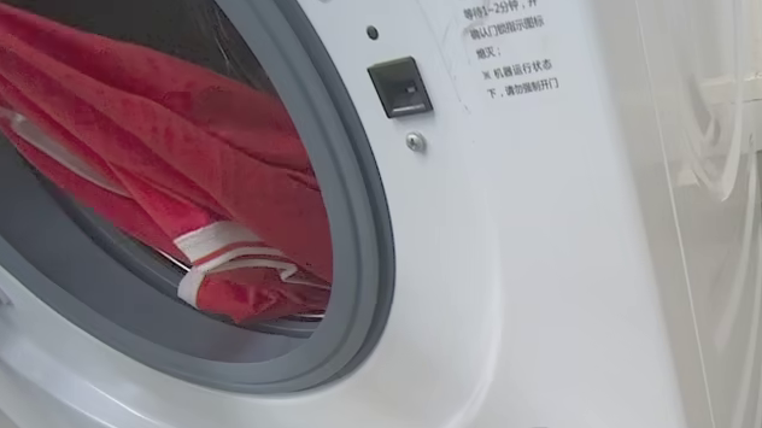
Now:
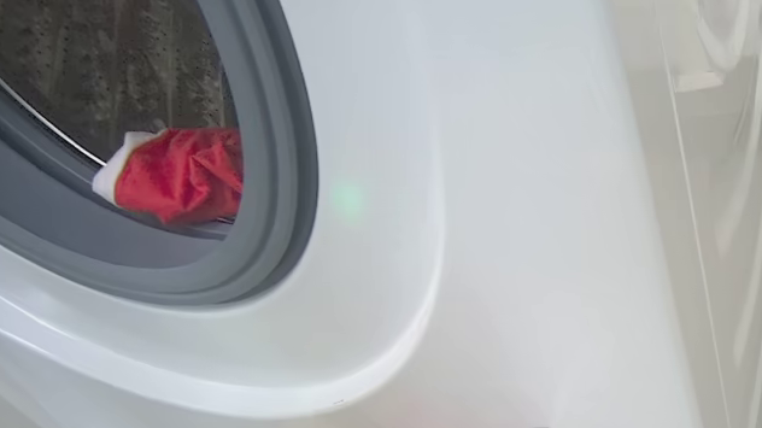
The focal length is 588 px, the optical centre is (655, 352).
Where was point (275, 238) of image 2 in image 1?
[353, 336]
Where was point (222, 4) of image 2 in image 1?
[337, 174]
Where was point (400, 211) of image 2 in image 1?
[460, 324]
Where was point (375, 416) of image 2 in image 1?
out of view
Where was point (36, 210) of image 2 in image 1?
[135, 309]
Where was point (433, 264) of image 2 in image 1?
[485, 366]
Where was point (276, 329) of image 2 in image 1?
[337, 413]
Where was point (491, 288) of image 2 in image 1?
[531, 386]
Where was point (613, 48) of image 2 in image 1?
[636, 223]
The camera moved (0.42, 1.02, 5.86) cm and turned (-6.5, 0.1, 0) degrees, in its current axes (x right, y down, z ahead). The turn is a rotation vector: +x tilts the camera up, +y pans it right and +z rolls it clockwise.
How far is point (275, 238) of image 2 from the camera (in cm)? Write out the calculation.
In image 1: (353, 336)
Lens distortion: small
With the camera's turn undone = (353, 336) rotated by (6.5, -0.1, 0) degrees = (349, 269)
Shift in x = 349 − 275 = 74 px
Pixels from centre = 349 − 655 = -306 px
Depth = (focal length × move right − pixels from centre × move ahead) / shift = (588 × 0.42 − (-306) × 5.86) / 74 = (246.96 − (-1793.16)) / 74 = 2040.12 / 74 = 27.6 cm
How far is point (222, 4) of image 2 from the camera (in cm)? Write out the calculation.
In image 1: (337, 174)
Lens distortion: too large to triangulate
Depth by eye ≈ 19.6 cm
